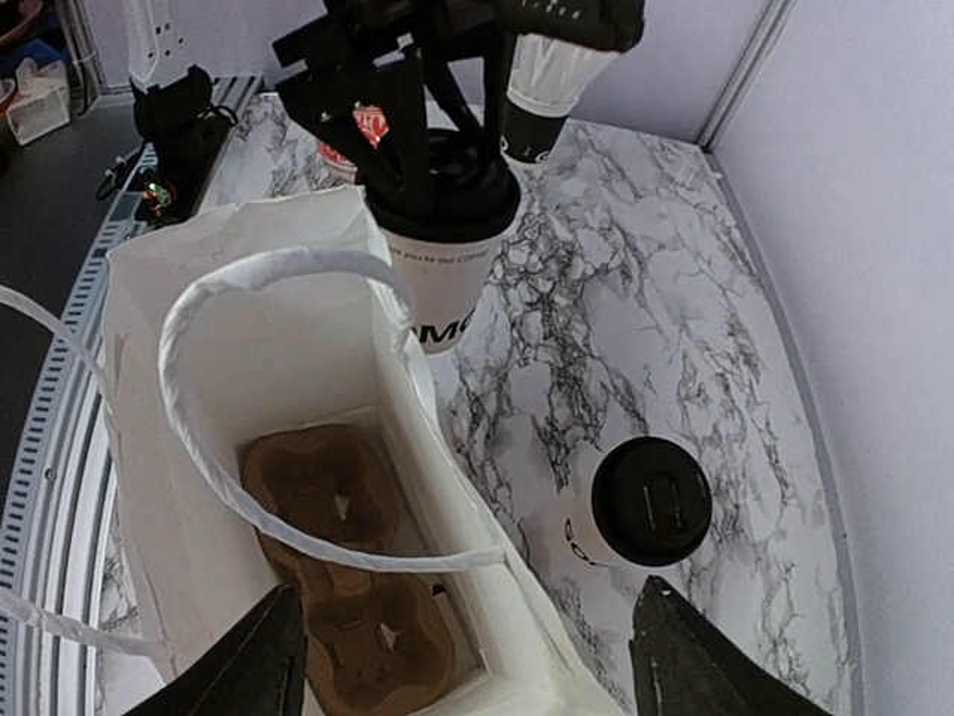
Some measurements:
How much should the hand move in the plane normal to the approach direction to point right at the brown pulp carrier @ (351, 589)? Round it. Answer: You'd move 8 centimetres to the left and 19 centimetres down.
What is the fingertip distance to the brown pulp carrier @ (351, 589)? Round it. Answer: 25 centimetres, roughly.
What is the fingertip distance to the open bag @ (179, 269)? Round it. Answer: 18 centimetres, roughly.
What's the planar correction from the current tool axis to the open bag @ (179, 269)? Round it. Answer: In the gripper frame, pointing the fingers straight at the open bag @ (179, 269) calls for a shift of 12 centimetres to the left and 4 centimetres up.
